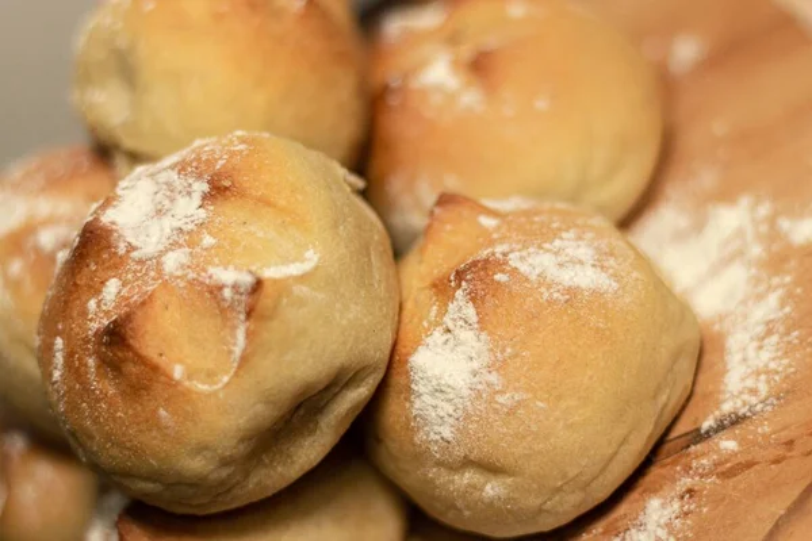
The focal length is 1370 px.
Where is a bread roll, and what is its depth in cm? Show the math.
Position in the image: (221, 323)
Edges: (115, 480), (326, 158)
Apparent span = √((326 - 115)² + (480 - 158)²) = 385 px
True span ≈ 7.9 cm
Depth = focal length × true span / apparent span = 1370 × 7.9 / 385 = 28.1 cm
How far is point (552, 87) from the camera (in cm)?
34.3
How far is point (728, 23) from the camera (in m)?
0.384
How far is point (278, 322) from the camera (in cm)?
27.3
